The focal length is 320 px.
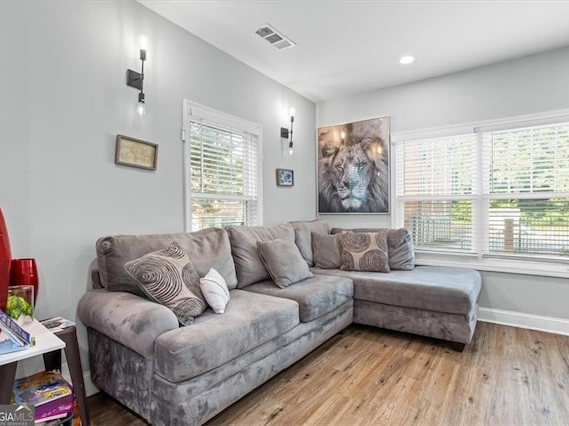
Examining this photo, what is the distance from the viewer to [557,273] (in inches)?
116

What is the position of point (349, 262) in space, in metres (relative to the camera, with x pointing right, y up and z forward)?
(0.69, -0.53, 3.40)

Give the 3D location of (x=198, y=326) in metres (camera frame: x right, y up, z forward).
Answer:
(-0.46, -0.61, 1.73)

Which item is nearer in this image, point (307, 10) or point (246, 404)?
point (246, 404)

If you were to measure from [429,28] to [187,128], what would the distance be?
2196mm

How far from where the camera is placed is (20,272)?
1669 mm

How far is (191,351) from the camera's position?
155 centimetres

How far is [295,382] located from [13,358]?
1586mm

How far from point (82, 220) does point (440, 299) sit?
274 centimetres

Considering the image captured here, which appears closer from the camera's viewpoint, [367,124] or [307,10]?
[307,10]

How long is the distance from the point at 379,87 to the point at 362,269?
226 centimetres

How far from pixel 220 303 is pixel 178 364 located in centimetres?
53

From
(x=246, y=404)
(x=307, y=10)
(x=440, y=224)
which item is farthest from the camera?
(x=440, y=224)

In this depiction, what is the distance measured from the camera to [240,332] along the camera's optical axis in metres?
1.80

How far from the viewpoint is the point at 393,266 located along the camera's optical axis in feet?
11.1

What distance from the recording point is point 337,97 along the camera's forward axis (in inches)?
168

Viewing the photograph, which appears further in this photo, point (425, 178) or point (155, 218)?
point (425, 178)

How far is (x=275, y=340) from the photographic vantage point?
6.82ft

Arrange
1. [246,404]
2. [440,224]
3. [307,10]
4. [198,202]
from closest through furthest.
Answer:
[246,404]
[307,10]
[198,202]
[440,224]

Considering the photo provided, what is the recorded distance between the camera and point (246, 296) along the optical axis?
2.38m

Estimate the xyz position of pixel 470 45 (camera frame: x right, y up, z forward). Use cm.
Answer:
(172, 155, 291)

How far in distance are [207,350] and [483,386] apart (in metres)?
1.82

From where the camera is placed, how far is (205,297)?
205 cm
